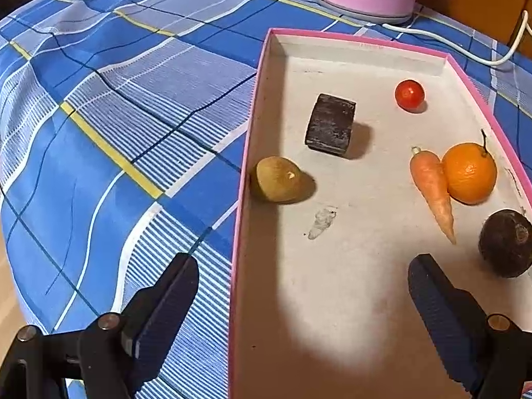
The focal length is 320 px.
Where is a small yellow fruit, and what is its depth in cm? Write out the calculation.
Position in the image: (274, 176)
Endpoints: (277, 156), (277, 202)
Span in pixels = 202 − 156 = 46 px
Physical span ≈ 2.5 cm
Depth = focal length × physical span / span in pixels = 320 × 2.5 / 46 = 17.4 cm
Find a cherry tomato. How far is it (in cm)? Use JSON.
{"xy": [408, 93], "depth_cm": 24.2}
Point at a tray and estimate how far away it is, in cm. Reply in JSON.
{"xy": [331, 355], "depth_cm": 12.8}
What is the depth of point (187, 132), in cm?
21.3
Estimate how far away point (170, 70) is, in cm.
27.0
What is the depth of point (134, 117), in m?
0.22
